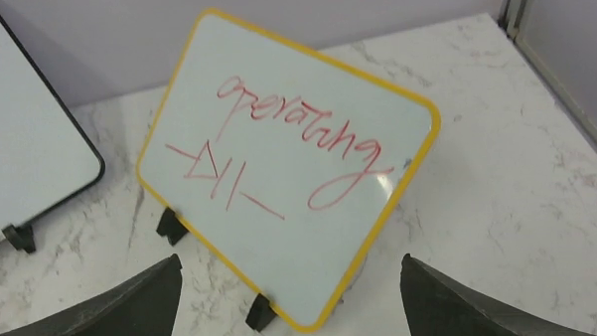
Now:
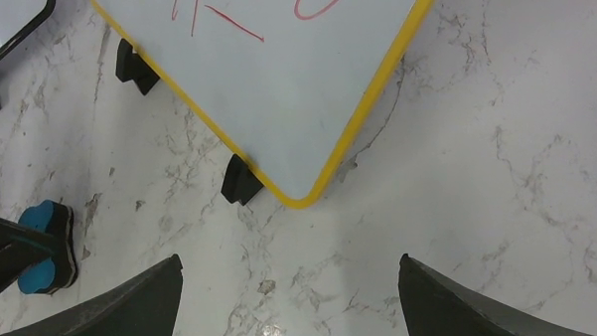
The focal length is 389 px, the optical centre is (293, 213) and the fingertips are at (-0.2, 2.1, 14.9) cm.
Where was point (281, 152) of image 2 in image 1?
[294, 291]
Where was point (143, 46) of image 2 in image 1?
[180, 211]
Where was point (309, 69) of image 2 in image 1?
[317, 238]
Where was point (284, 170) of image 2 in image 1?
[296, 304]
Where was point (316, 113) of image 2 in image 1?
[321, 266]
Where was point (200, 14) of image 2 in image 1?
[235, 197]
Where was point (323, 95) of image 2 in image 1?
[327, 255]
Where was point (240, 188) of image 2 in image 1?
[262, 319]
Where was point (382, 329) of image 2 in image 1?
out of view
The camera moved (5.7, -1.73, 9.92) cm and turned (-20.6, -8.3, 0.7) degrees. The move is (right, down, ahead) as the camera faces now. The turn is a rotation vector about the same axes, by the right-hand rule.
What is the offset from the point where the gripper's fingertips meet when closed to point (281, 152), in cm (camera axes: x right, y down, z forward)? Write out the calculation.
Match in image 1: (294, 291)
Lens distortion: small
With the camera's turn undone = (294, 291) rotated by (20.6, 8.3, -0.7) degrees = (351, 149)
Shift in x = 351 - 281 = 70 px
Pixels from centre = 351 - 293 = 58 px
Depth = (focal length * move right - pixels from centre * move ahead) / shift = (389 * 5.7 - 58 * 9.92) / 70 = (2217.3 - 575.36) / 70 = 1641.94 / 70 = 23.5 cm
Right of the camera = (x - centre x) * depth / focal length = (281 - 293) * 23.5 / 389 = -0.7 cm
Down from the camera = (y - centre y) * depth / focal length = (152 - 213) * 23.5 / 389 = -3.7 cm
Offset = (right, down, depth) - fingertips = (-0.7, -3.7, 23.5) - (-0.2, 2.1, 14.9) = (-0.5, -5.8, 8.6) cm
Between the fingers? no
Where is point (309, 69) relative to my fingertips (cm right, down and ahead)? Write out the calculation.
Match in image 1: (317, 238)
Lens distortion: small
With the camera's turn undone = (317, 238) rotated by (20.6, 8.3, -0.7) degrees = (377, 93)
Shift in x = 377 - 309 = 68 px
Pixels from centre = 377 - 293 = 84 px
Depth = (focal length * move right - pixels from centre * move ahead) / shift = (389 * 5.7 - 84 * 9.92) / 68 = (2217.3 - 833.28) / 68 = 1384.02 / 68 = 20.4 cm
Right of the camera = (x - centre x) * depth / focal length = (309 - 293) * 20.4 / 389 = 0.8 cm
Down from the camera = (y - centre y) * depth / focal length = (69 - 213) * 20.4 / 389 = -7.6 cm
Offset = (right, down, depth) - fingertips = (0.8, -7.6, 20.4) - (-0.2, 2.1, 14.9) = (1.0, -9.7, 5.5) cm
Between the fingers? no
